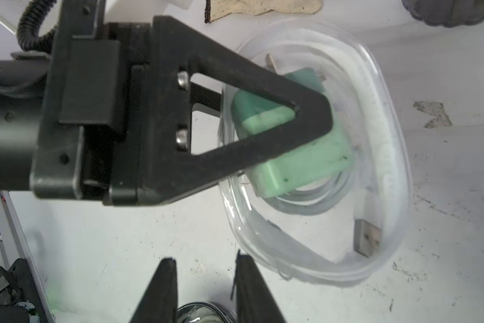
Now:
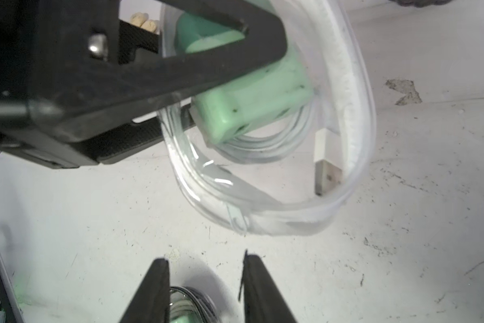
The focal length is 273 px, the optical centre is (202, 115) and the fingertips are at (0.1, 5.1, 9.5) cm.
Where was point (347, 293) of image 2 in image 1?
[375, 318]
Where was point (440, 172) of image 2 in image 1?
[473, 198]
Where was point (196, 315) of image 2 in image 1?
out of view
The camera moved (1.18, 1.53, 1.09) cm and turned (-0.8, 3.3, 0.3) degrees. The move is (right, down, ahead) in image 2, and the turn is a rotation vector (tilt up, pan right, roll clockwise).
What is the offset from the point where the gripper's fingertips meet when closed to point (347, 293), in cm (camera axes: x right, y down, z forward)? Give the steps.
Same point in image 1: (375, 318)
Lens distortion: small, but non-square pixels can throw off triangulation
Depth by eye ~ 21.7 cm
Right of the camera ~ 11.5 cm
Down from the camera ~ 13.2 cm
Offset = (right, down, depth) - fingertips = (11.5, 13.2, 21.7) - (0.1, 5.1, 9.5) = (11.4, 8.1, 12.2) cm
Is that point where the fingertips would close? no
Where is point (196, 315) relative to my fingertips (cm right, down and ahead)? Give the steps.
Same point in image 1: out of view, so can't triangulate
Depth by eye ~ 23.0 cm
Right of the camera ~ -0.5 cm
Down from the camera ~ 15.7 cm
Offset = (right, down, depth) - fingertips = (-0.5, 15.7, 23.0) - (0.1, 5.1, 9.5) = (-0.6, 10.6, 13.5) cm
Is that point where the fingertips would close? no
